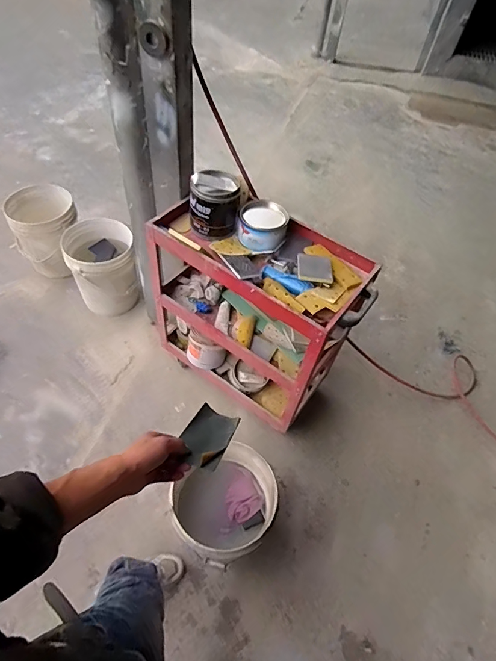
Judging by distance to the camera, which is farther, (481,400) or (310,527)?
(481,400)

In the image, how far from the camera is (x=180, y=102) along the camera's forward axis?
1034mm

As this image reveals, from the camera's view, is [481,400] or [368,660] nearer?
[368,660]

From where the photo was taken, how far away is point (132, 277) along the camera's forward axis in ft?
5.914

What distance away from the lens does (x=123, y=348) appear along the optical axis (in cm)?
178.9

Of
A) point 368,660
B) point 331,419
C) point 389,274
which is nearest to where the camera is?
point 368,660

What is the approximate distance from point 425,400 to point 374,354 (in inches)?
11.48

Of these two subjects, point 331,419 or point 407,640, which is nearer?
point 407,640

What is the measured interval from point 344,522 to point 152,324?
46.74 inches

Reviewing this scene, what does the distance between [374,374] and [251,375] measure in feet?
2.081

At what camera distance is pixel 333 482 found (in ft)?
4.902

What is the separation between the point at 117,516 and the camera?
138.3cm

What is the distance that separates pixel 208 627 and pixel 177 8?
163.9 cm

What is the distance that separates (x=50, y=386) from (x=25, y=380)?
0.349 feet

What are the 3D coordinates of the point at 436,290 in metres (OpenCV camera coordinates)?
(1.015, -0.216, 2.136)

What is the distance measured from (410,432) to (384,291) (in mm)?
783

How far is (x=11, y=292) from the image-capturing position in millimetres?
1922

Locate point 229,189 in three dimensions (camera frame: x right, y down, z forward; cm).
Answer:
(-5.6, -41.9, 117.6)

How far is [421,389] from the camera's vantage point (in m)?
1.760

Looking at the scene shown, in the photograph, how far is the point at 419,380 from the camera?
5.869ft

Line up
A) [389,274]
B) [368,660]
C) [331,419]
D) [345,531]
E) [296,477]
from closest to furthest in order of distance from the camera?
[368,660]
[345,531]
[296,477]
[331,419]
[389,274]

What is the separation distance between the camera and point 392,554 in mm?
1344

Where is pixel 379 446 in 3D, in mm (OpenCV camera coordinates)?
(538, 476, 1619)
